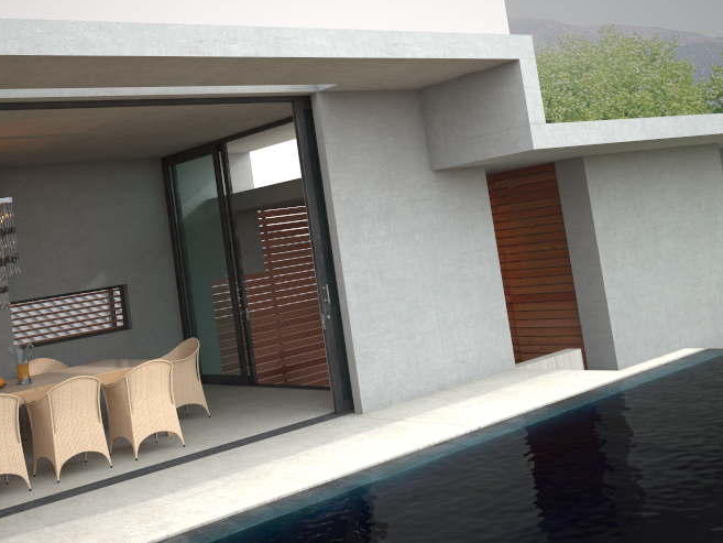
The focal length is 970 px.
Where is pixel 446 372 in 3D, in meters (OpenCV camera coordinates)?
(0.91, 1.07, 10.69)

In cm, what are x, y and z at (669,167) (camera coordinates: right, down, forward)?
(437, -146, 1371)

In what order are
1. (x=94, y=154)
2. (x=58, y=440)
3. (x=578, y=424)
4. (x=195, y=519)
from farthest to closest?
1. (x=94, y=154)
2. (x=58, y=440)
3. (x=578, y=424)
4. (x=195, y=519)

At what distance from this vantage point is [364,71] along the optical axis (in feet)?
29.4

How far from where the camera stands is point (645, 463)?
671cm

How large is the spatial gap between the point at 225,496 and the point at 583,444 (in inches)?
106

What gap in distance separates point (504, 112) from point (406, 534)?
5.10 m

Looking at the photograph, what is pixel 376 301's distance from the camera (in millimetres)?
10142

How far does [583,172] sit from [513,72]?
128 inches

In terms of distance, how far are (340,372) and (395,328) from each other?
74 cm

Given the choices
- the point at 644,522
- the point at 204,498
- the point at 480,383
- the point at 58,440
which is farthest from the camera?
the point at 480,383

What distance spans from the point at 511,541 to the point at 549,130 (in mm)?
5207

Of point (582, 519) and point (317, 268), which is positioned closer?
point (582, 519)

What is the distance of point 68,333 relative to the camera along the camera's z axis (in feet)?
43.3

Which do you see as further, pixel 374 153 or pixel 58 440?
pixel 374 153

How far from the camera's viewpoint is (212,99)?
9.25 meters

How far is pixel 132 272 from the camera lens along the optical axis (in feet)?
44.8

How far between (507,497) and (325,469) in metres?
1.89

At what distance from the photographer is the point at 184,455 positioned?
907 centimetres

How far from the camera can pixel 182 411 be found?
1167cm

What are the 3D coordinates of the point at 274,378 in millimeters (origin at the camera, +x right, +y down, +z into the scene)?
(-1361, 1647, 15581)

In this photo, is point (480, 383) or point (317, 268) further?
point (480, 383)

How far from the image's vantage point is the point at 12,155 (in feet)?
37.5
